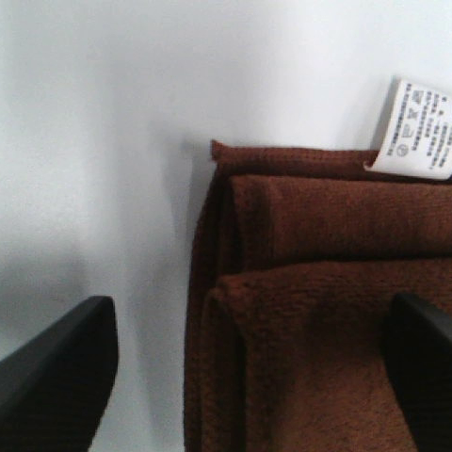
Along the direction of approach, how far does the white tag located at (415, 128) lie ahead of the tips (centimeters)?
4.5 centimeters along the approach axis.
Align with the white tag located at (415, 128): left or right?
For the white tag located at (415, 128), it's right.
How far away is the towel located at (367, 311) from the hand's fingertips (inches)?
The towel located at (367, 311) is 1.2 inches away.
